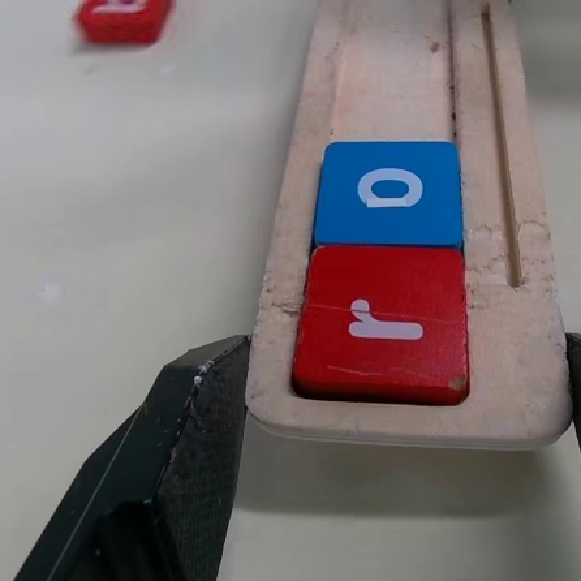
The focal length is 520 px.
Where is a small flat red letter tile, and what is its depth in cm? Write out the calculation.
Position in the image: (125, 20)
Endpoints: (76, 22), (166, 22)
Apparent span = 166 - 76 = 90 px
True span ≈ 3.2 cm
Depth = focal length × true span / apparent span = 520 × 3.2 / 90 = 18.5 cm
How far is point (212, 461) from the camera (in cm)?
7.7
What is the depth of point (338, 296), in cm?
9.7
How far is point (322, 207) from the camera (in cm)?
10.9
